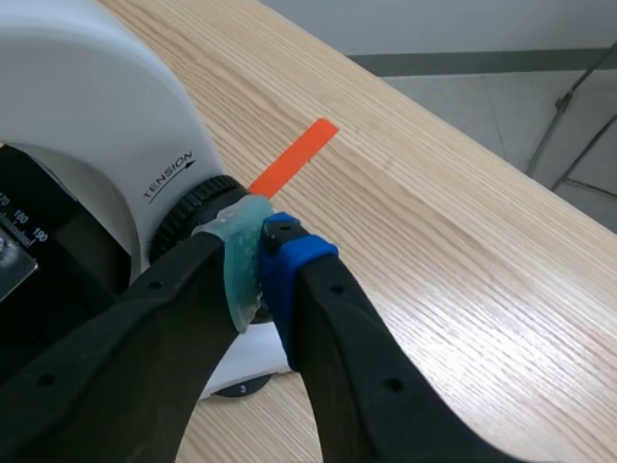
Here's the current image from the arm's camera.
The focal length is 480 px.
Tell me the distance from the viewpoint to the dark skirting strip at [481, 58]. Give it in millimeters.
Approximately 1340 mm.
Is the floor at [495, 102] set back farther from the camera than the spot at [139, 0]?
Yep.
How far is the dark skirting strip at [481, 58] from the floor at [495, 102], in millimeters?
Approximately 131 mm.
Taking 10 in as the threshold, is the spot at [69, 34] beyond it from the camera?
Nope.
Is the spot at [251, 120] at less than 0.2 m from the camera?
Nope.
